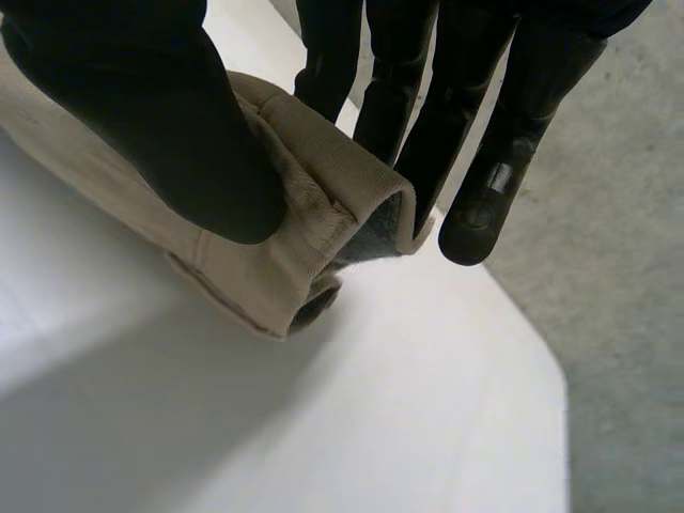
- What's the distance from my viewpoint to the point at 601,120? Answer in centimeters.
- Approximately 51.3 cm.
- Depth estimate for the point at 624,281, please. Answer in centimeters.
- Approximately 54.6 cm.
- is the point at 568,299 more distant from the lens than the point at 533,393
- Yes.
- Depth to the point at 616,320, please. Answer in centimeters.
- Approximately 56.2 cm.
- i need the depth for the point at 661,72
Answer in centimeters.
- Approximately 47.7 cm.
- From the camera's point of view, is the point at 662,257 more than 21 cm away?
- Yes.
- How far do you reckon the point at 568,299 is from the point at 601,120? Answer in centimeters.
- Approximately 23.9 cm.
